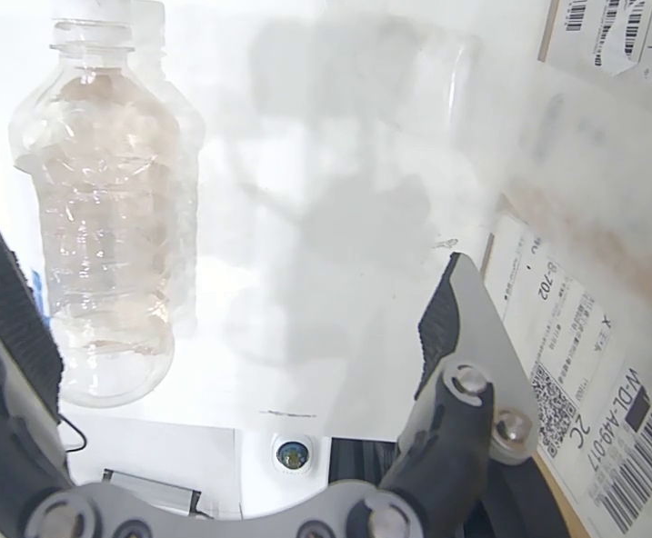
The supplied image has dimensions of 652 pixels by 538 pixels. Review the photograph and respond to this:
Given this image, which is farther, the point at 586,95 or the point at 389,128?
the point at 389,128

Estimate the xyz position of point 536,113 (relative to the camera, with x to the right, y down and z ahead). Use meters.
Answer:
(0.091, -0.068, 0.203)

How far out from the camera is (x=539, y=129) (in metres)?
0.202

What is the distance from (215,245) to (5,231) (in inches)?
4.68

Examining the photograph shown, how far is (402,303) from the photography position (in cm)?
26.1

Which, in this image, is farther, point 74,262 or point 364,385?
point 364,385

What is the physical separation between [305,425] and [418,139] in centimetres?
19.8

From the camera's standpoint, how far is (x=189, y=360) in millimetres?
265

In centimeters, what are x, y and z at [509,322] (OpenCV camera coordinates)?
(8.3, 2.4, 22.2)

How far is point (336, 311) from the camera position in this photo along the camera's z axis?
25.9 cm

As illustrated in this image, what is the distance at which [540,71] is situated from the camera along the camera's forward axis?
20.0 cm

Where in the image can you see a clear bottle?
[100,206]

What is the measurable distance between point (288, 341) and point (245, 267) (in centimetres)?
5.6

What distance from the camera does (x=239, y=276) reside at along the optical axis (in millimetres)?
239

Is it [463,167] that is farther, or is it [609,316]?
[463,167]

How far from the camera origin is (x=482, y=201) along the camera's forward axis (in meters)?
0.235

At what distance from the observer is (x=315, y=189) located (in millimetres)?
220

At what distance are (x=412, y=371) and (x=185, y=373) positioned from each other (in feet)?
0.462
